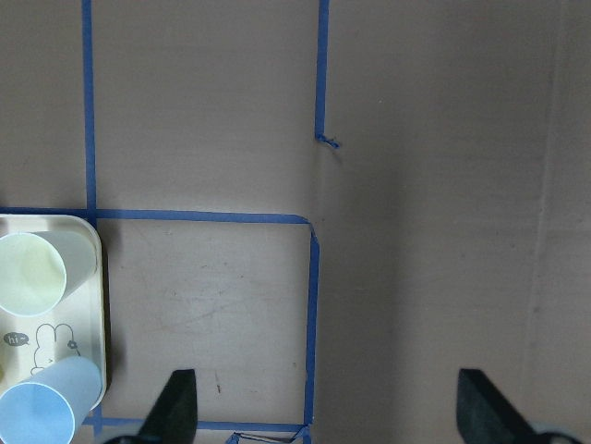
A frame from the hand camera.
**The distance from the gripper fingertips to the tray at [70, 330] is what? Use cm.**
The gap is 42.0 centimeters.

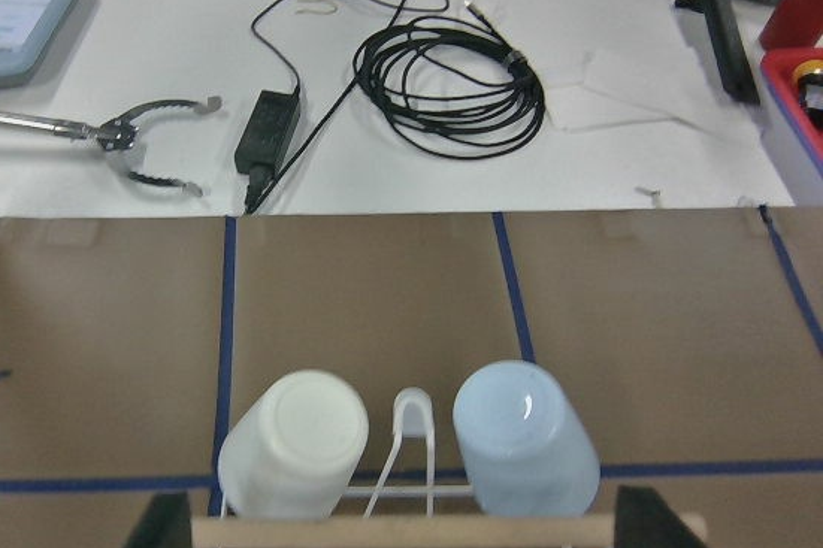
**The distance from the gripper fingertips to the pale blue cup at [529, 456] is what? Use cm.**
The gap is 21.5 centimeters.

